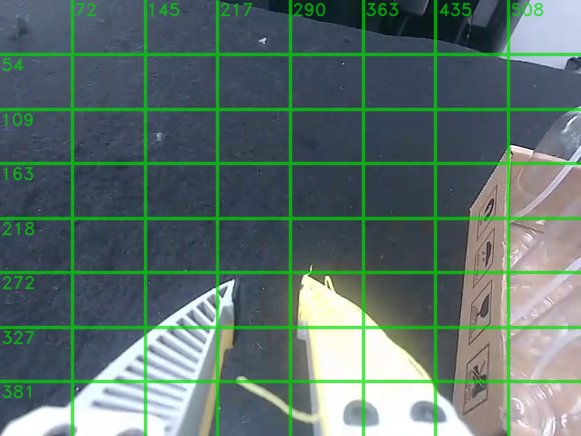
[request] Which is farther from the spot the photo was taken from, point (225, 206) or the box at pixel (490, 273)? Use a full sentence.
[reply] Between point (225, 206) and the box at pixel (490, 273), the more distant from the lens is point (225, 206).
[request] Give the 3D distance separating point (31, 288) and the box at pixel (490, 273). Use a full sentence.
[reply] The direct distance between point (31, 288) and the box at pixel (490, 273) works out to 21.9 cm.
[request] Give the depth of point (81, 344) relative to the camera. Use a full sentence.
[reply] The distance between the lens and point (81, 344) is 18.9 cm.
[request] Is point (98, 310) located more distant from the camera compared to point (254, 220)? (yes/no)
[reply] No.
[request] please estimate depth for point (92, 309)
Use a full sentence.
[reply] The distance between the lens and point (92, 309) is 19.9 cm.
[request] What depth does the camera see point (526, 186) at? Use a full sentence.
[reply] The camera is separated from point (526, 186) by 22.0 cm.
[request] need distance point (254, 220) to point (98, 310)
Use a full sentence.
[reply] distance from point (254, 220) to point (98, 310) is roughly 9.3 cm
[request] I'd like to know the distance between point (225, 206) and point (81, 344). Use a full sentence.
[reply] The 3D distance between point (225, 206) and point (81, 344) comes to 10.2 cm.
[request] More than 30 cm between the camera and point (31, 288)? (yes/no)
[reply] No.
